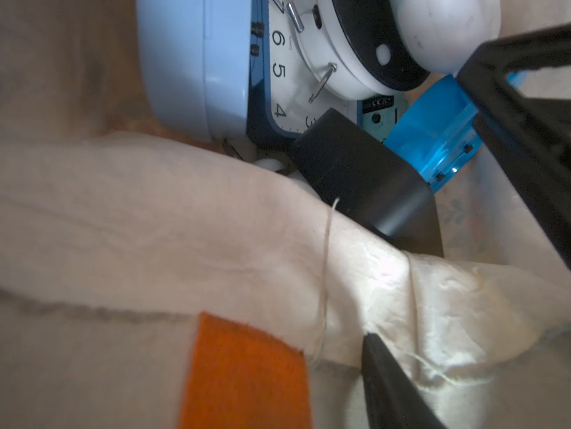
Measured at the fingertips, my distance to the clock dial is 17.5 cm.
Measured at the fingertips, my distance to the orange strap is 3.6 cm.
